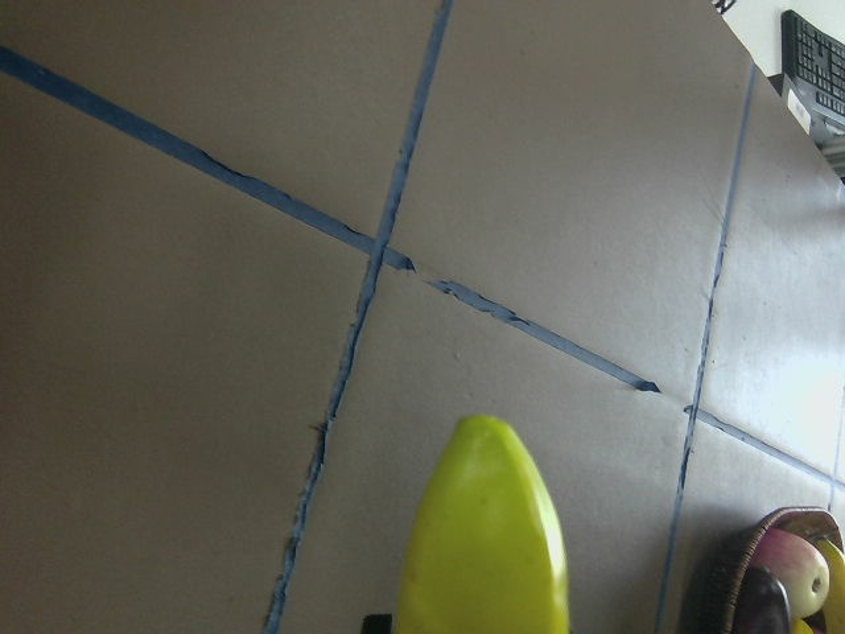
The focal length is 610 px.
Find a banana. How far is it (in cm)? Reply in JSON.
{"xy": [485, 558], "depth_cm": 15.1}
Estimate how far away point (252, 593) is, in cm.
32.3
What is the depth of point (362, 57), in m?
0.364
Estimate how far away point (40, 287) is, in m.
0.263
